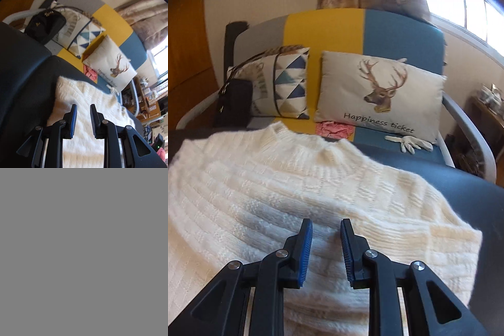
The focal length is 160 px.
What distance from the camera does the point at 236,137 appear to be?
0.23m

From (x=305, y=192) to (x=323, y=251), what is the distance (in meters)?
0.06

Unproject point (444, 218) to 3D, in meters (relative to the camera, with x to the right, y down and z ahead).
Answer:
(0.123, 0.053, 0.141)

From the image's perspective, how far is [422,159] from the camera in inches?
9.23

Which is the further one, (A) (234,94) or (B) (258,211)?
(A) (234,94)

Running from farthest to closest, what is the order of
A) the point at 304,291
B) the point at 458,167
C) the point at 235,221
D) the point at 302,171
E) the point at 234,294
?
the point at 458,167 → the point at 302,171 → the point at 235,221 → the point at 304,291 → the point at 234,294

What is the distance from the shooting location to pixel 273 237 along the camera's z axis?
0.384ft

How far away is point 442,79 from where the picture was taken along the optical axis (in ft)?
1.51

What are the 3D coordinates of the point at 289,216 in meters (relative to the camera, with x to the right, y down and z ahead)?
(-0.041, 0.042, 0.131)

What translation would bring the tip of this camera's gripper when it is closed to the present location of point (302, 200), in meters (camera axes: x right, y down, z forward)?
(-0.024, -0.017, 0.015)

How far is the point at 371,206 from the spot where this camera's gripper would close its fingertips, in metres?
0.05

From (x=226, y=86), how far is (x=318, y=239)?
2.598 ft

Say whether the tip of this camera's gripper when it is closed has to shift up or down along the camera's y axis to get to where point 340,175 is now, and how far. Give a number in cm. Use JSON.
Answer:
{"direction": "up", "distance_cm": 3.8}

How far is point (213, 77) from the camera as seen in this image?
0.95m

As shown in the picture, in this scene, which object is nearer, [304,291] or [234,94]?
[304,291]

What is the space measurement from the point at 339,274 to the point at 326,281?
0.01 m

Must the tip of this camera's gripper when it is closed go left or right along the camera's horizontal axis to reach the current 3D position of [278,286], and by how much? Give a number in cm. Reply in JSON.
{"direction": "left", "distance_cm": 1.7}

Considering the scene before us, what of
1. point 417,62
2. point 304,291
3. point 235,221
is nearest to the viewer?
point 304,291

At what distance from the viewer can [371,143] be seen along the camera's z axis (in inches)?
21.87

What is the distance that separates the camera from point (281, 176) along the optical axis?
0.590 feet

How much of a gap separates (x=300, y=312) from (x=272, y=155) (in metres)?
0.18

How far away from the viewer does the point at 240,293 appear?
45mm

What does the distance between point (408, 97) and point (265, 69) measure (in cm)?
58.1

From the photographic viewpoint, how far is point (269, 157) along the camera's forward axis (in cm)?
20.0

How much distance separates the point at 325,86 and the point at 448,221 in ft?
1.93

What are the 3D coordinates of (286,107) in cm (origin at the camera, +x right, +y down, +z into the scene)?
(-20.8, -26.4, 62.2)

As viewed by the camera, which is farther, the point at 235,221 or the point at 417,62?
the point at 417,62
